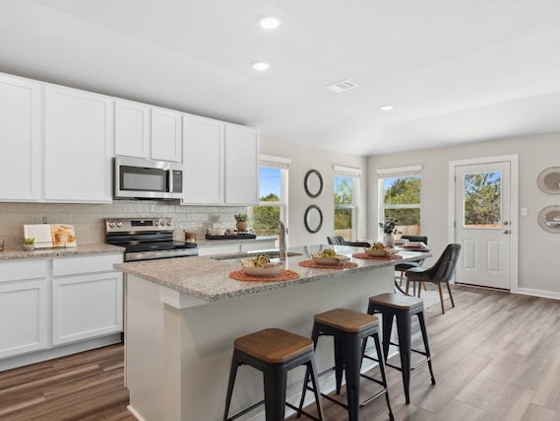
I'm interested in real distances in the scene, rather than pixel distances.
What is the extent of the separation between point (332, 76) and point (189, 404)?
123 inches

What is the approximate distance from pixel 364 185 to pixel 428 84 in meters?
3.32

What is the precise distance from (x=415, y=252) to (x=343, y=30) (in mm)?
1868

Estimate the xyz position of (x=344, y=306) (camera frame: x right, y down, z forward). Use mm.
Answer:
(482, 711, 2675)

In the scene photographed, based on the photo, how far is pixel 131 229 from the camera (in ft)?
12.6

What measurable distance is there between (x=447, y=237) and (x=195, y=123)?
4.59 m

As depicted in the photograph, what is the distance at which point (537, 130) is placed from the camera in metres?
5.17

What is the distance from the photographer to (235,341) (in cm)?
175

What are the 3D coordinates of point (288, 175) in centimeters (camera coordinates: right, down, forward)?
(13, -55, 558)

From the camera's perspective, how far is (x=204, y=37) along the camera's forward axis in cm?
278

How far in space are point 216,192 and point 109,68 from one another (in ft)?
5.70

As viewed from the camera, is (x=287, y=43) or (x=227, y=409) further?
(x=287, y=43)

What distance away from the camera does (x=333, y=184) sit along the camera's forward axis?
6362mm

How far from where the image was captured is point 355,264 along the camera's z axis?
2272mm

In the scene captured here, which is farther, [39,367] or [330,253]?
[39,367]

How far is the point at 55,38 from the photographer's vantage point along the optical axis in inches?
108

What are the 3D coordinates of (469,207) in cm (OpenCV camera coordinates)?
(312, -5, 598)

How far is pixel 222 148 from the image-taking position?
4.38 meters

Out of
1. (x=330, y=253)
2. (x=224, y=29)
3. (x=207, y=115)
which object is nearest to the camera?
(x=330, y=253)

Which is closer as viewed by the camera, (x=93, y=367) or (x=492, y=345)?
(x=93, y=367)

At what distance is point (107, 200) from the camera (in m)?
3.43

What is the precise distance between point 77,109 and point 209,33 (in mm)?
1456

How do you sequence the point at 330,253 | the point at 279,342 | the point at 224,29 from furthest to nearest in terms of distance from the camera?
1. the point at 224,29
2. the point at 330,253
3. the point at 279,342
